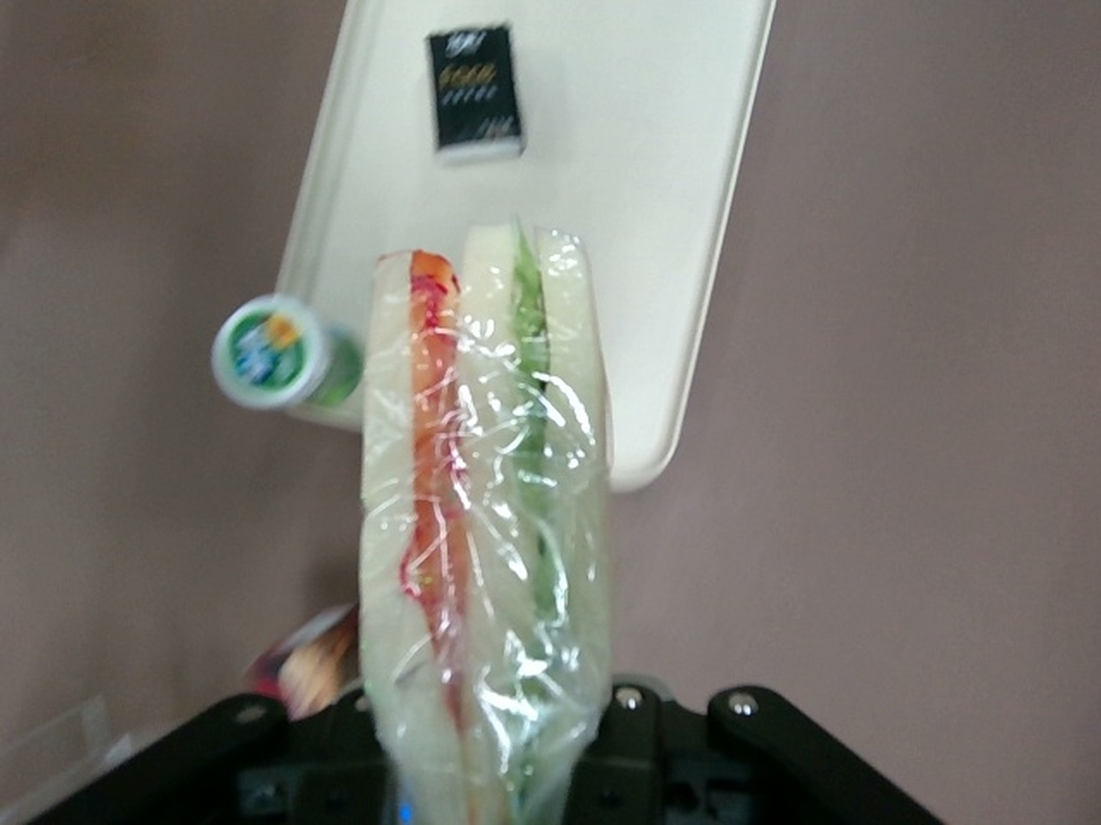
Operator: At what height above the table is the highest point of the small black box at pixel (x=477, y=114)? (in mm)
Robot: Around 24 mm.
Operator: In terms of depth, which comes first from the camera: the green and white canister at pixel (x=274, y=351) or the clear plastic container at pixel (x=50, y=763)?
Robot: The green and white canister.
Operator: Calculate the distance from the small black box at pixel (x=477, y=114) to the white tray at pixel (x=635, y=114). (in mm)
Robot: Around 102 mm.
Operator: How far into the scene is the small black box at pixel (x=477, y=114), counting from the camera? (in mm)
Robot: Around 406 mm.
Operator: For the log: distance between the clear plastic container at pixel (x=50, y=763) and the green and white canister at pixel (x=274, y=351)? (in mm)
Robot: Around 325 mm.
